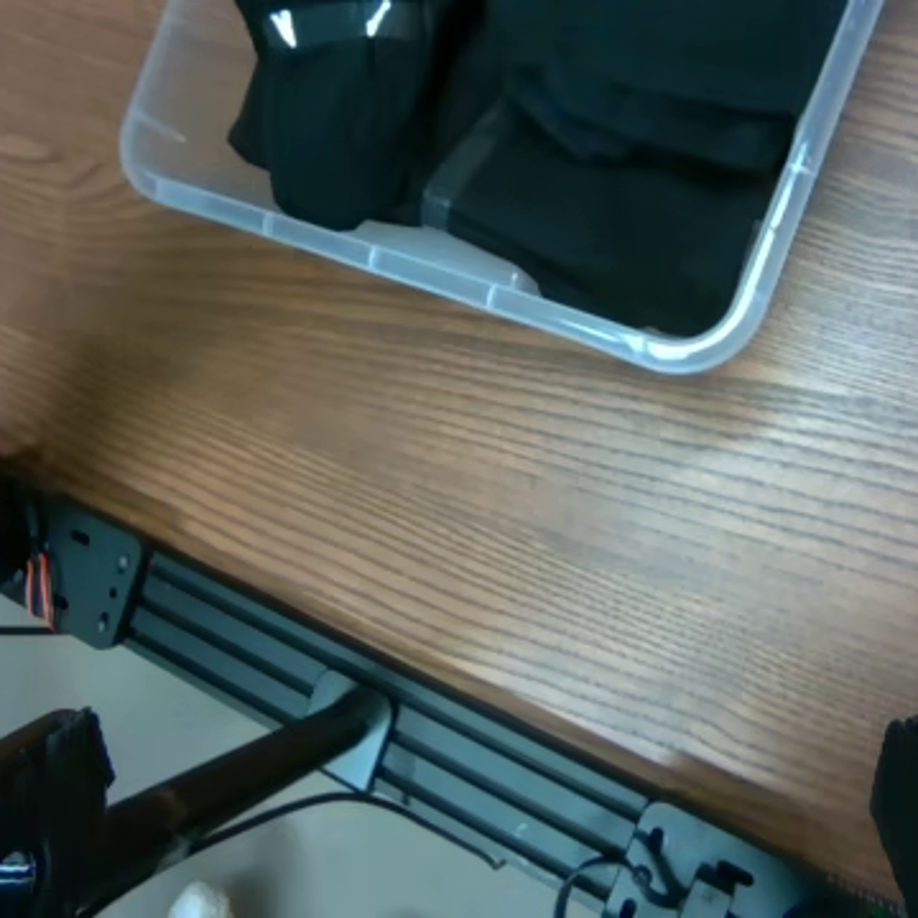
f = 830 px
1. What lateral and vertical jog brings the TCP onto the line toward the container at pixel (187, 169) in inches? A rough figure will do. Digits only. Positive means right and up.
[-5, 1]
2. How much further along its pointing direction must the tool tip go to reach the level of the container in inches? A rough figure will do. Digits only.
12
